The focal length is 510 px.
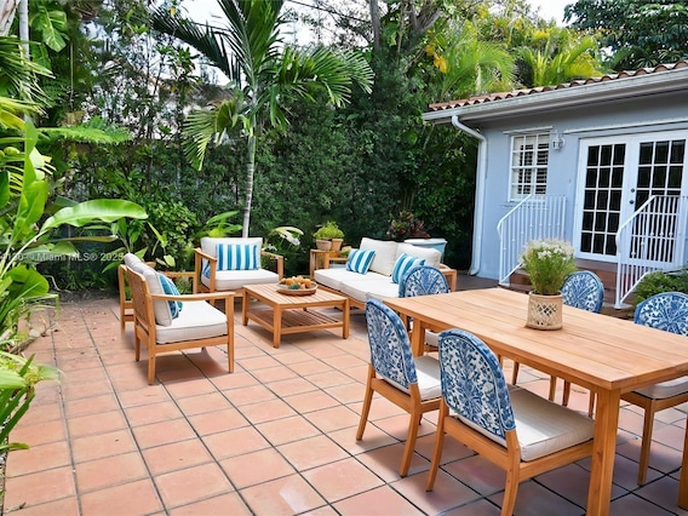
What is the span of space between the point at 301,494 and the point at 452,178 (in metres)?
7.66

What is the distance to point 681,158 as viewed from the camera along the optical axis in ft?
19.9

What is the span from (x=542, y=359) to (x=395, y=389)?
85 cm

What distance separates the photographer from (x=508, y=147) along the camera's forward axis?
317 inches

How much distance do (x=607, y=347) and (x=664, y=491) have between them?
0.84 metres

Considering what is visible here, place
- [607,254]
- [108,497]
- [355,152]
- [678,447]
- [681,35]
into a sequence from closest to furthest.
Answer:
[108,497] < [678,447] < [607,254] < [355,152] < [681,35]

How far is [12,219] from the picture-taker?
9.81 feet

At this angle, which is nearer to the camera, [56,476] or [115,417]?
[56,476]

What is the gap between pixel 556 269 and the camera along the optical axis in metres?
2.64

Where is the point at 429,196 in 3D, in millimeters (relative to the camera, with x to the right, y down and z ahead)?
(1521, -1088, 9099)

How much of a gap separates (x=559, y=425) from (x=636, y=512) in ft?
2.04

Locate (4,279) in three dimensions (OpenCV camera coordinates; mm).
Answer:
(-1719, 107, 2641)

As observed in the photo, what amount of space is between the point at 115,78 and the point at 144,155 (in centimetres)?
104

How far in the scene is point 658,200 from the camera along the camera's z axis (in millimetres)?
6183

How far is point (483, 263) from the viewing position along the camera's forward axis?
8.45 metres

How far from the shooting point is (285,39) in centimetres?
709

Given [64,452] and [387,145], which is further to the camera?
[387,145]

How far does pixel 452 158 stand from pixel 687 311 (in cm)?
682

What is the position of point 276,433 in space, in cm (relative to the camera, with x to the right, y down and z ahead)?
(-40, 106, 311)

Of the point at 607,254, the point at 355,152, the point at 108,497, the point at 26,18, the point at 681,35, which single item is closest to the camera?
the point at 108,497

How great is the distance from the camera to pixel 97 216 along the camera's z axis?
2.88 metres

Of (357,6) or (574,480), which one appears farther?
(357,6)

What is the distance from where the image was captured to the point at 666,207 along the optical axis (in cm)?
609
